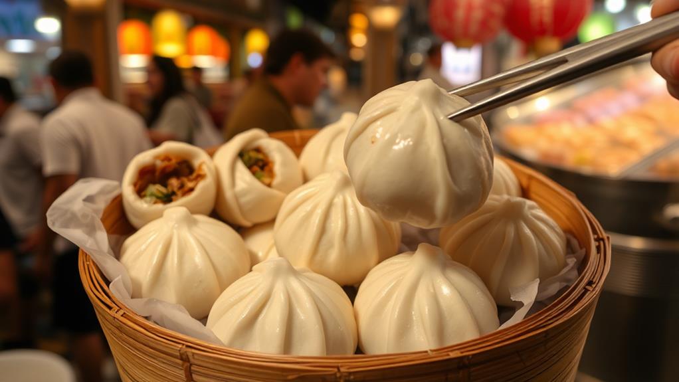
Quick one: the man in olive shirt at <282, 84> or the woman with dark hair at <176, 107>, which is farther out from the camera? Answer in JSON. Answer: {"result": "woman with dark hair"}
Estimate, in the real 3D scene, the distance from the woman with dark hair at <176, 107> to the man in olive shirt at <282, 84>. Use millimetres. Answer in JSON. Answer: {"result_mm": 1010}
